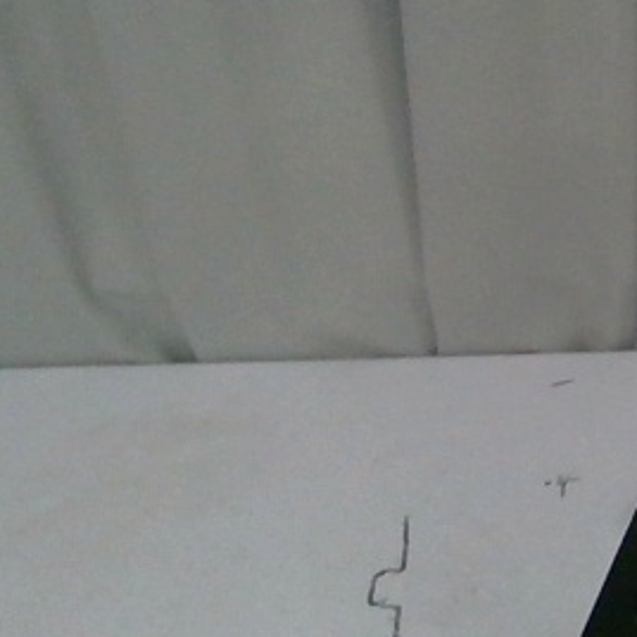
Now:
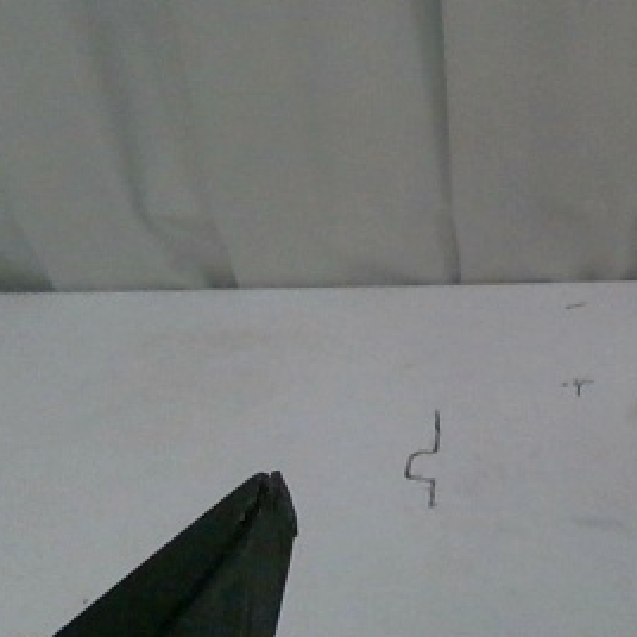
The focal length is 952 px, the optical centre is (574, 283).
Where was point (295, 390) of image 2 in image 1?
[252, 491]
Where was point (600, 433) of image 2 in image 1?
[585, 545]
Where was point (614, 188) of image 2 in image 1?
[602, 259]
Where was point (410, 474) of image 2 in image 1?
[373, 599]
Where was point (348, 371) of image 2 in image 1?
[311, 467]
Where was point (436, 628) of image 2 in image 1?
out of view
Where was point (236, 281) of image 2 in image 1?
[195, 355]
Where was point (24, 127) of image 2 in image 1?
out of view
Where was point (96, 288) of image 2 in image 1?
[43, 364]
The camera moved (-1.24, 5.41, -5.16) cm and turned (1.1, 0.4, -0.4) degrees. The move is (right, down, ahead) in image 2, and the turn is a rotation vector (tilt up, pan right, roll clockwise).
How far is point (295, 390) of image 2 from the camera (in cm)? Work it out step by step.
Match in image 1: (252, 491)
Lens distortion: small
Without the rotation = (252, 491) rotated by (-1.1, -0.4, 0.4) degrees = (242, 508)
Shift in y = 508 - 390 = 118 px
Pixels from centre = 508 - 283 = 225 px
Depth = (focal length · move down - pixels from centre · move ahead) / shift = (952 · 5.41 - 225 · (-5.16)) / 118 = (5150.32 - (-1161)) / 118 = 6311.32 / 118 = 53.5 cm
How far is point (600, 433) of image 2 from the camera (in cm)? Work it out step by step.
Match in image 1: (585, 545)
Lens distortion: small
Without the rotation = (585, 545) rotated by (-1.1, -0.4, 0.4) degrees = (576, 565)
Shift in y = 565 - 433 = 132 px
Pixels from centre = 565 - 283 = 282 px
Depth = (focal length · move down - pixels from centre · move ahead) / shift = (952 · 5.41 - 282 · (-5.16)) / 132 = (5150.32 - (-1455.12)) / 132 = 6605.44 / 132 = 50.0 cm
